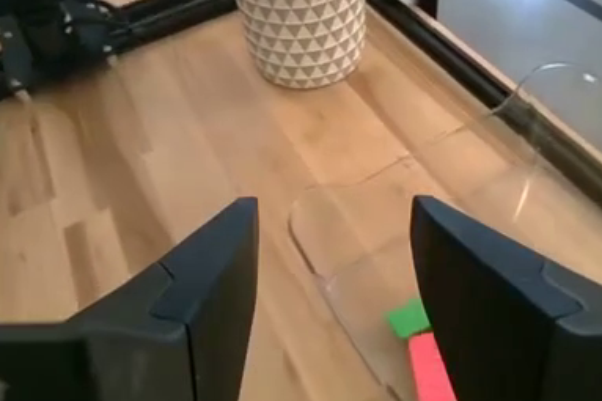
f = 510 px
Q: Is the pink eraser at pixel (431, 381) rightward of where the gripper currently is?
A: Yes.
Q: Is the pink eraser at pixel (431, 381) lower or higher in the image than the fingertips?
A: Lower.
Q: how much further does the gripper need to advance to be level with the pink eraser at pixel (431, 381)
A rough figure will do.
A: 0.16 metres.
